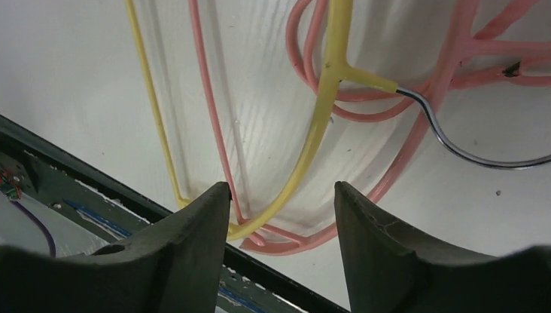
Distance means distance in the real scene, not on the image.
The distance from the spot at x=452, y=84 to the spot at x=276, y=302 is 29.2 centimetres.
The spot at x=318, y=112 and the spot at x=56, y=246 are 61.0 centimetres apart.
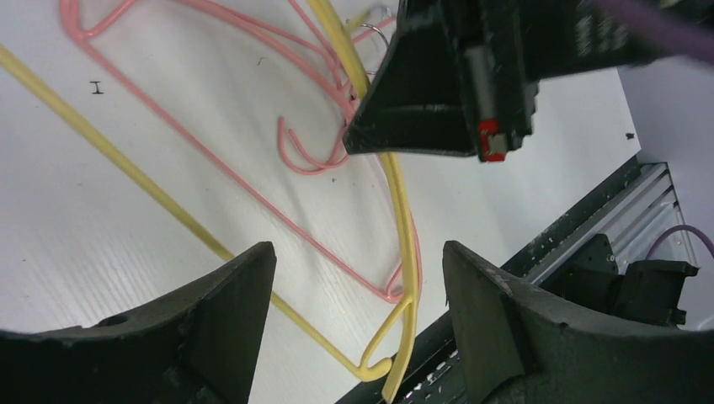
The distance from the spot at x=652, y=234 to the spot at x=460, y=81 is 61.1 centimetres.
The spot at x=143, y=77 and the spot at x=286, y=245 are 17.2 centimetres apart.
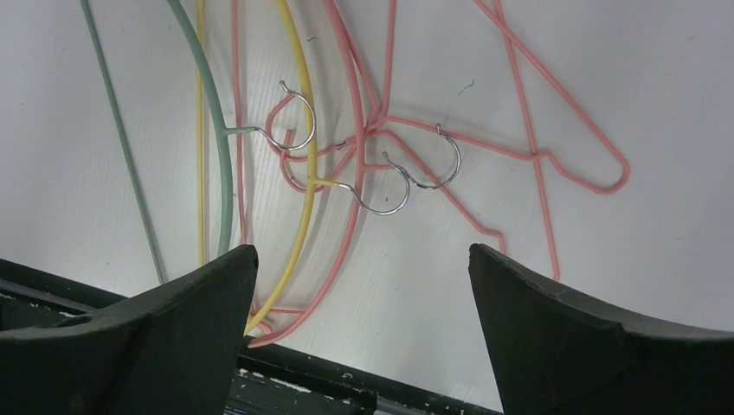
The distance from the spot at x=582, y=38 to the spot at x=111, y=76 is 40.6 centimetres.
The spot at x=180, y=170 and the spot at x=492, y=101 are 29.2 centimetres apart.
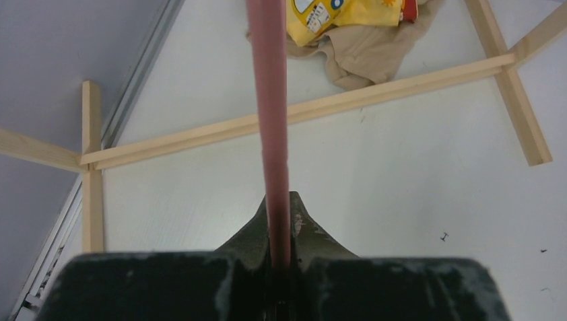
The distance from the spot at x=528, y=39 to the spot at x=64, y=31 is 57.9 centimetres.
The spot at x=85, y=239 and the spot at x=81, y=50 are 26.8 centimetres apart.
